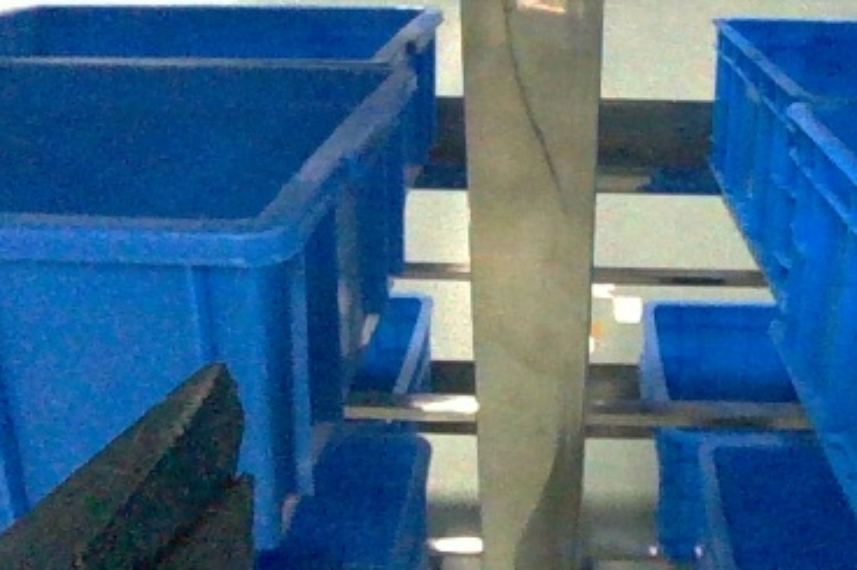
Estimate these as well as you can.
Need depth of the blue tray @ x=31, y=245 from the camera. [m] ~0.386m
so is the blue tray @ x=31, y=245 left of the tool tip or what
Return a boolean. True
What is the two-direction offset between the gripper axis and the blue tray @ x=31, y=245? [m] 0.224m left, 0.147m down
